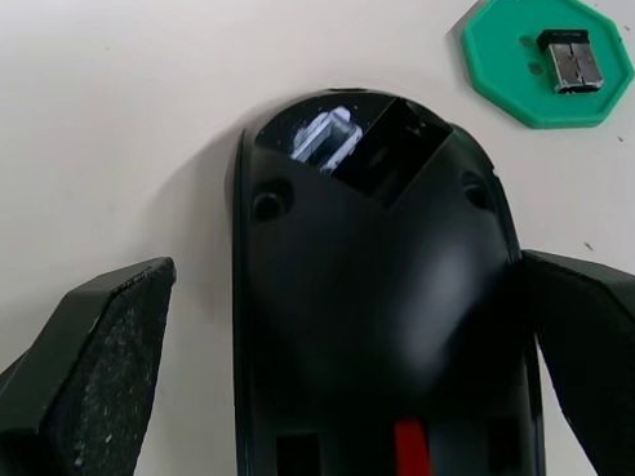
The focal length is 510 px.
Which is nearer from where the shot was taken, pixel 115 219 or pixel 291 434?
pixel 291 434

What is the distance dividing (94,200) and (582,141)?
5.10 inches

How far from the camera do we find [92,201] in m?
0.121

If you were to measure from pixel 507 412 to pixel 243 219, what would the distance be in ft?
0.200

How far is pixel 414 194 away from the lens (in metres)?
0.103

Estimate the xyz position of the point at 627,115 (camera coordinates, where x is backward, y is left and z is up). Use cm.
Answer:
(-14.5, -8.8, 3.5)

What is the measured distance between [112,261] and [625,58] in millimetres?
150

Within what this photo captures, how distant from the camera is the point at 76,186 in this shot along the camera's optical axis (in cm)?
12.2

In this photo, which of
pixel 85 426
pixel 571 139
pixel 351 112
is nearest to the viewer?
pixel 85 426

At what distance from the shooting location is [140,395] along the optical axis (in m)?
0.083

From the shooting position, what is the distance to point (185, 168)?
0.126m

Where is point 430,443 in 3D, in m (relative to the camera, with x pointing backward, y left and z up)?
(-0.088, -0.019, -0.035)

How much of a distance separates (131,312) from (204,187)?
0.169ft

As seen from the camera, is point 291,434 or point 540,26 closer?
point 291,434

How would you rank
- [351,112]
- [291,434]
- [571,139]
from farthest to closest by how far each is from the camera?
[571,139], [351,112], [291,434]

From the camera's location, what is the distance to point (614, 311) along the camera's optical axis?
0.239 ft

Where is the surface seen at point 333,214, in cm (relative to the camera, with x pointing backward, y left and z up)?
(-10.1, -0.3, 0.5)

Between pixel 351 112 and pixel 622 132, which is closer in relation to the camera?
pixel 351 112

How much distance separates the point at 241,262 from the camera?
0.323ft

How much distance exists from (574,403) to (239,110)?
0.327 ft

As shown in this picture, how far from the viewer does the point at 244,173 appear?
0.348 ft

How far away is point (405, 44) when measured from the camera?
147mm

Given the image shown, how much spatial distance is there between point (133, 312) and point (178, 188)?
0.050m
